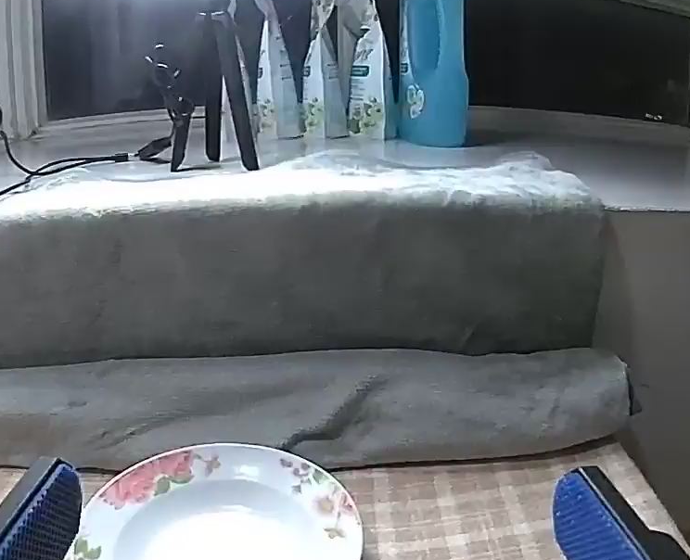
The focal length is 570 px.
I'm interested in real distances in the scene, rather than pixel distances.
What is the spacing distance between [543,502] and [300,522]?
0.587 ft

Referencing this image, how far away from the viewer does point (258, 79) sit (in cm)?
75.8

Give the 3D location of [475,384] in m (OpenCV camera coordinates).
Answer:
(0.101, 0.080, 0.432)

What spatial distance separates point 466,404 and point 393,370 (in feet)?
0.205

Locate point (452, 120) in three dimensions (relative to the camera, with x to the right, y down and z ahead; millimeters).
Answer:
(137, -203, 699)

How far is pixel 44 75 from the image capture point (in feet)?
3.520

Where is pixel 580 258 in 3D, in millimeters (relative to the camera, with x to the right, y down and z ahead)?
(191, -19, 438)

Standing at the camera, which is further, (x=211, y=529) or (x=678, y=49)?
(x=678, y=49)

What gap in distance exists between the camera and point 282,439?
41.4cm

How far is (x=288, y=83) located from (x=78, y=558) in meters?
0.655

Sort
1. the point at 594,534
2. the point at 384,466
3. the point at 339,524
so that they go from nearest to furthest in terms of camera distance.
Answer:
the point at 594,534
the point at 339,524
the point at 384,466

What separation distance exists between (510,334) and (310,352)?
0.166m

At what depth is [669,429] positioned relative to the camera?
518 millimetres

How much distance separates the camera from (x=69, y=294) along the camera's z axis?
0.413m

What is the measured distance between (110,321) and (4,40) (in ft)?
3.010

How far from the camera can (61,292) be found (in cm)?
41.2

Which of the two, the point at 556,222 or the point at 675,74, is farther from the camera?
the point at 675,74

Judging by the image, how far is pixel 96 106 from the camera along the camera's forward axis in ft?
3.674

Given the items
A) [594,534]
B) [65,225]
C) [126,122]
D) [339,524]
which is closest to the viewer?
[594,534]

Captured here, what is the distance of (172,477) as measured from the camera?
1.227 ft

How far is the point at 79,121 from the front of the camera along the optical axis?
3.597 ft

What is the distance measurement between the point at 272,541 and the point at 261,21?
0.664m

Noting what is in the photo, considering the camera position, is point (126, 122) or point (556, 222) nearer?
point (556, 222)
